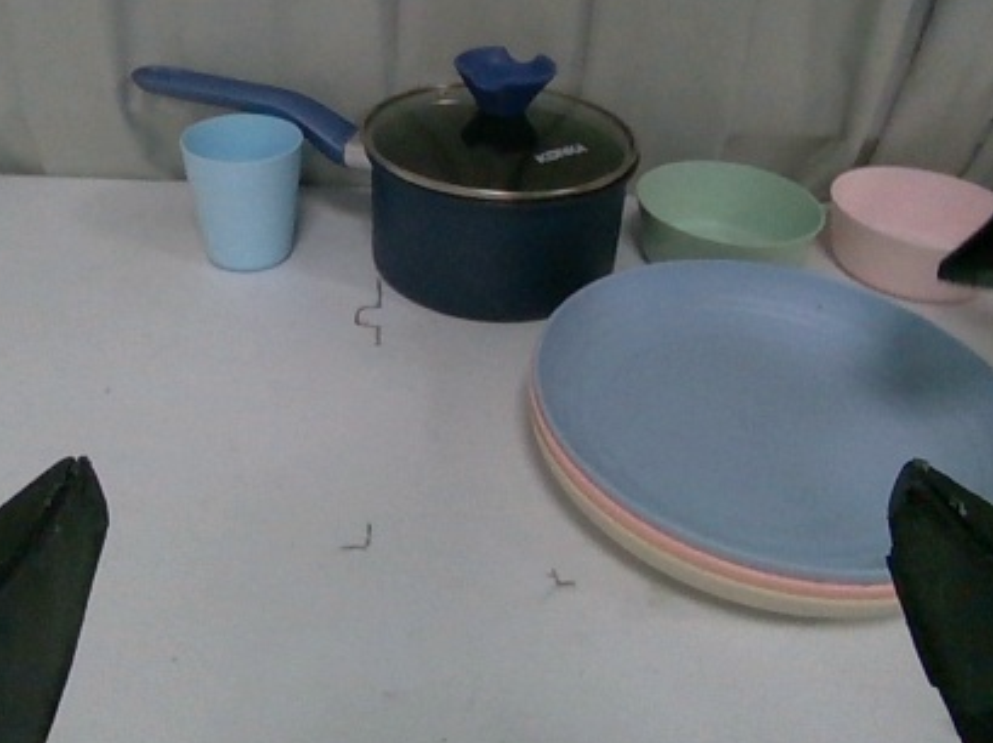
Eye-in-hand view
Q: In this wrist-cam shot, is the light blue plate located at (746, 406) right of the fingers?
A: yes
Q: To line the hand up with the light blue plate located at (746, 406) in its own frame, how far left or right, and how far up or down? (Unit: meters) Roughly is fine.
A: 0.18 to the right, 0.25 down
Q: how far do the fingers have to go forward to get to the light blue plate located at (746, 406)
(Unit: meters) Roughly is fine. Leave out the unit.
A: 0.32
